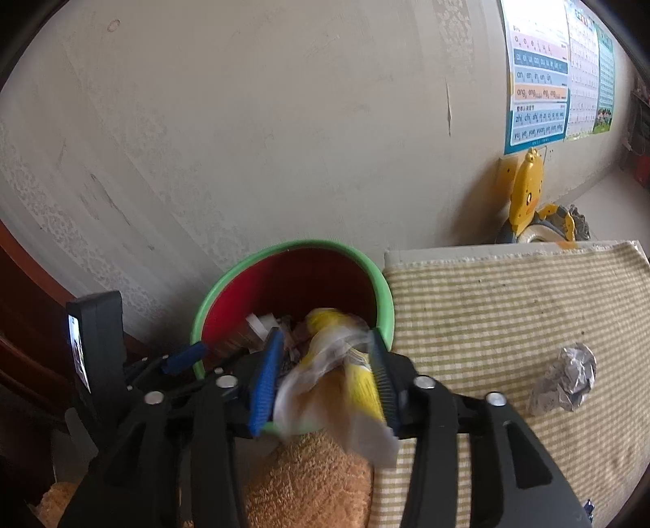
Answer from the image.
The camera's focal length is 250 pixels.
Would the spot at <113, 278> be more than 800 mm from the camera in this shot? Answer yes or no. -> no
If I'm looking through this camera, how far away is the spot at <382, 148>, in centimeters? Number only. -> 37.9
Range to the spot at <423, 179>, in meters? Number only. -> 0.451
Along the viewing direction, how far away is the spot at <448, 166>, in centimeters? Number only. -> 44.4
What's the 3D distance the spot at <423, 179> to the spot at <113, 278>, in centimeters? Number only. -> 66.9
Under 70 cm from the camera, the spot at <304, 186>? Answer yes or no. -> yes
